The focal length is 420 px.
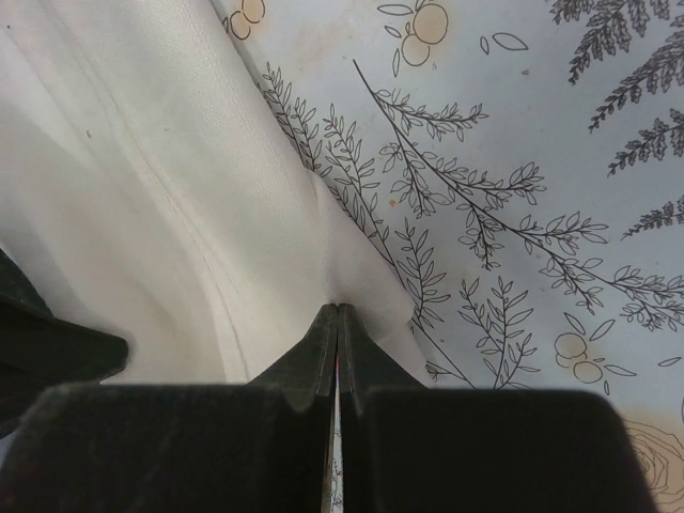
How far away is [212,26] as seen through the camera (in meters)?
0.140

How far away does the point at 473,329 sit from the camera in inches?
5.75

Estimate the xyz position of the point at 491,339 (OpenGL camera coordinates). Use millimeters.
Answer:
(51, -27, -144)

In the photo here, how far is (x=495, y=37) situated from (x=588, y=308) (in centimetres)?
8.2

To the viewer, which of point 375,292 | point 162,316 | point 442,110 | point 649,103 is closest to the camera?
point 649,103

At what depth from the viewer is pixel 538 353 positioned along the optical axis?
13.8cm

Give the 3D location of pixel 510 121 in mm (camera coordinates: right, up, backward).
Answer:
(46, 39, -115)

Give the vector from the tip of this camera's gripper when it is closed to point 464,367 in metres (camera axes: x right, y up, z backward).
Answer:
(0.046, -0.020, -0.005)

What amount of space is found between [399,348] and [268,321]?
0.189 ft

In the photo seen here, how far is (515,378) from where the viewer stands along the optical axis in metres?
0.146

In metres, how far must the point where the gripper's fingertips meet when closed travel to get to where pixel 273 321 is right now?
0.041

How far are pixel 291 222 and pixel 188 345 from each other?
0.298 ft

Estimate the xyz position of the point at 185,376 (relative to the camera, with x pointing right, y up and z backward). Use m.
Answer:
(-0.075, -0.055, -0.200)

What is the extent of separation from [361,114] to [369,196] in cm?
2.7

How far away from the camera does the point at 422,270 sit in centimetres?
14.6

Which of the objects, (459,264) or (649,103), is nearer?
(649,103)

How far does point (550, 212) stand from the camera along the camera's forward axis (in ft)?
0.391

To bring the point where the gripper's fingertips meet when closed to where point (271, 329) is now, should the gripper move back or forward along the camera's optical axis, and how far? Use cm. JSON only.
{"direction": "forward", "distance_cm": 3.1}

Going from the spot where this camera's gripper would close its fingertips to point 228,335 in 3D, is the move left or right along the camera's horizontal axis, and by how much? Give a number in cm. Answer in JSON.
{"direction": "left", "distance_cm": 5.1}

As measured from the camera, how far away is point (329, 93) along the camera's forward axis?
136 mm

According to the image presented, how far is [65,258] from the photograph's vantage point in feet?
0.619

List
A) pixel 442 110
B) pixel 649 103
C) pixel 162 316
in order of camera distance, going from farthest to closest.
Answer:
pixel 162 316, pixel 442 110, pixel 649 103

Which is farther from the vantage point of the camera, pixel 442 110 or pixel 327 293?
pixel 327 293

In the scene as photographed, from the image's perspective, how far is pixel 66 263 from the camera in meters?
0.188

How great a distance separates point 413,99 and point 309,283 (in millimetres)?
74

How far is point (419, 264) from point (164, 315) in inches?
4.87
